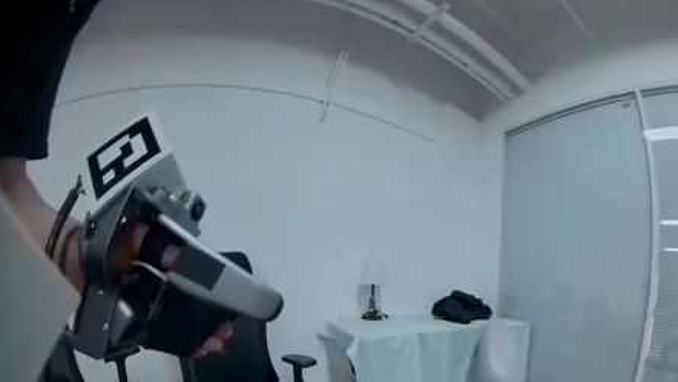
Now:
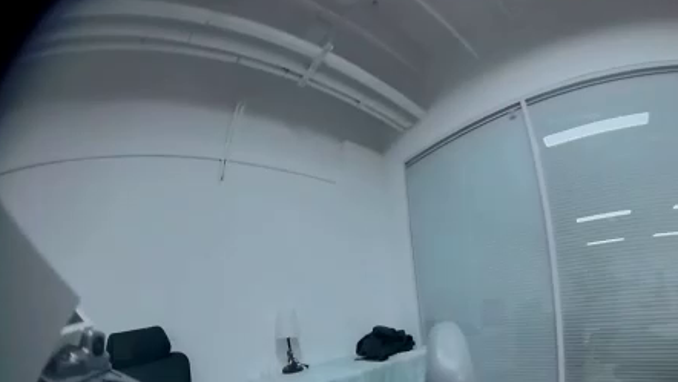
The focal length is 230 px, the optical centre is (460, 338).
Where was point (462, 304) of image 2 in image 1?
[547, 284]
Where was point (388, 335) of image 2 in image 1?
[469, 300]
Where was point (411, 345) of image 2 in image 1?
[489, 315]
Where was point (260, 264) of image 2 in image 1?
[353, 209]
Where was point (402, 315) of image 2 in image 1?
[483, 284]
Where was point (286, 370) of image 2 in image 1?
[365, 316]
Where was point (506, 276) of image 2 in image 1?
[601, 265]
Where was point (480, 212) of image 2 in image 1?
[583, 195]
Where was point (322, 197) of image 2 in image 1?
[421, 154]
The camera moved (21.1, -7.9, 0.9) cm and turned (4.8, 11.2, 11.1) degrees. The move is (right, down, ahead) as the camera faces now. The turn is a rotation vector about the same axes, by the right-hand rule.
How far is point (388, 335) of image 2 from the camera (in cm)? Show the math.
In image 1: (469, 300)
Lens distortion: small
Without the rotation = (469, 300) rotated by (-4.8, -11.2, -11.1) degrees = (418, 322)
Shift in x = 418 - 388 = 30 px
Pixels from centre = 418 - 460 = -42 px
Depth = (focal length × move right - pixels from centre × move ahead) / shift = (230 × 21.1 - (-42) × 0.9) / 30 = (4853 - (-37.8)) / 30 = 4890.8 / 30 = 163.0 cm
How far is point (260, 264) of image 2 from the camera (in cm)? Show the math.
In image 1: (353, 209)
Lens distortion: too large to triangulate
Estimated depth ≈ 111.9 cm
